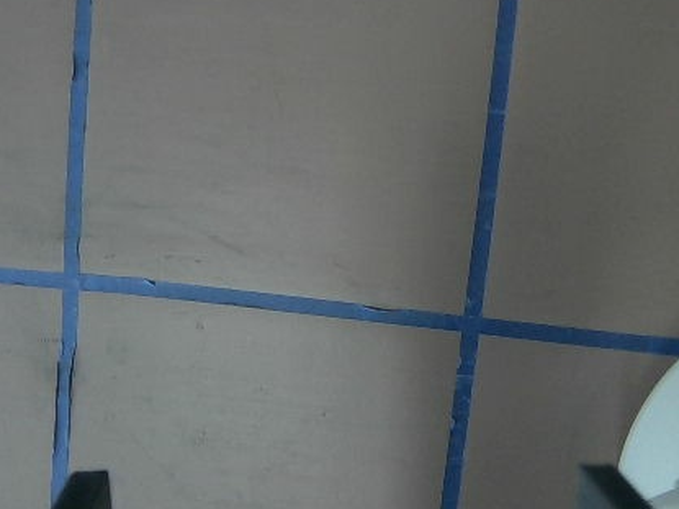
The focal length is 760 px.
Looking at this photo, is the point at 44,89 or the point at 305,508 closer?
the point at 44,89

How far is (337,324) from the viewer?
0.45m

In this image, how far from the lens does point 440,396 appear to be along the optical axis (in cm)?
45.3

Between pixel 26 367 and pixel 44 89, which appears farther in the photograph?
pixel 26 367

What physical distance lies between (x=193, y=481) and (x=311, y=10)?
29.2 centimetres

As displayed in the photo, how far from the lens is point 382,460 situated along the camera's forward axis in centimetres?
46.1

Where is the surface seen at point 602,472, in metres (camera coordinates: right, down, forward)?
(0.048, 0.040, 0.146)

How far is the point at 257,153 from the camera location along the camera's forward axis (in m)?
0.43

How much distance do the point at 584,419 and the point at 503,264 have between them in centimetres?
10.1

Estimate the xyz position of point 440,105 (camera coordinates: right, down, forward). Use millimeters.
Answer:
(57, -84, 425)

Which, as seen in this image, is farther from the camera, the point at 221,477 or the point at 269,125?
the point at 221,477

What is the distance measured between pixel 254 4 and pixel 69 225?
17.2 cm

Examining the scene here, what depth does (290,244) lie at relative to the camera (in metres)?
0.44

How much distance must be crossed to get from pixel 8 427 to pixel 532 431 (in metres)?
0.32

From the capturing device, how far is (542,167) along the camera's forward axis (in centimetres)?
42.8

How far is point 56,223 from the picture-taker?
0.45 metres

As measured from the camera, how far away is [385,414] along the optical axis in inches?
17.96

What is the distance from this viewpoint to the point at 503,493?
46.0 cm

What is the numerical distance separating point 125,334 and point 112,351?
0.045 feet

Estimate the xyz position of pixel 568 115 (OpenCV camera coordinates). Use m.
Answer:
(0.125, -0.077, 0.423)

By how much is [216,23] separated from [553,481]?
32.9 cm
